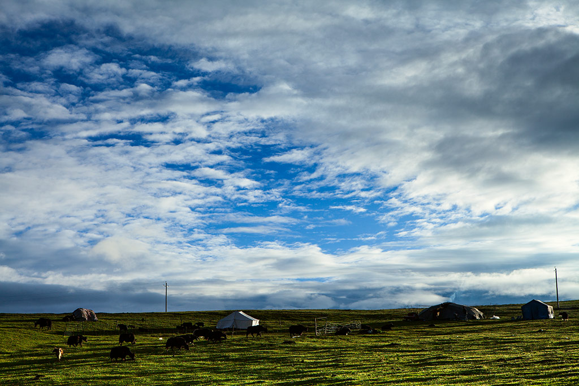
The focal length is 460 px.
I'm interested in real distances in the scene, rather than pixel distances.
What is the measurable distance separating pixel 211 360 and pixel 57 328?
50271 mm

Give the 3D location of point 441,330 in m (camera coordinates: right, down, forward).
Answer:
(23.22, 21.02, 69.50)

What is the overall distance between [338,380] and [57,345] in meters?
43.2

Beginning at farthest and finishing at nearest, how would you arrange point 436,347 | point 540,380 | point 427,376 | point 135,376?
point 436,347 → point 135,376 → point 427,376 → point 540,380

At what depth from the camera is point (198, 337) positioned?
63656 millimetres

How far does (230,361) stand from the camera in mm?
36969

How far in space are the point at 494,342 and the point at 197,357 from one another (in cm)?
2850

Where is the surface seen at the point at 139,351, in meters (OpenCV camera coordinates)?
(-15.33, 16.29, 46.75)

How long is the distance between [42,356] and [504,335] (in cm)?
4902

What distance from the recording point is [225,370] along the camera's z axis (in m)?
31.8

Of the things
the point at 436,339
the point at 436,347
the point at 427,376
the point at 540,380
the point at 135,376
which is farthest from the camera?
the point at 436,339

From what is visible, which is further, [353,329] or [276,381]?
[353,329]

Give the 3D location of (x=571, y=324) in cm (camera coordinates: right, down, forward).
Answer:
(4106, 1911, 6644)

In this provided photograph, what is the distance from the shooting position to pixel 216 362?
121 feet

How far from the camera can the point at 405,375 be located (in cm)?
2450

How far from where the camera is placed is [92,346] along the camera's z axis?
52.0m

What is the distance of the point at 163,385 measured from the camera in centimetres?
2581

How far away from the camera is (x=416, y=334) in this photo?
64.1 metres

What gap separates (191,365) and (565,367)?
24961mm

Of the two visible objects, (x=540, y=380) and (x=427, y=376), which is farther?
(x=427, y=376)

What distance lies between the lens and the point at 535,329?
6081cm

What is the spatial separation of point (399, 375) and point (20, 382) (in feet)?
76.6

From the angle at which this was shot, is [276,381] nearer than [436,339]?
Yes
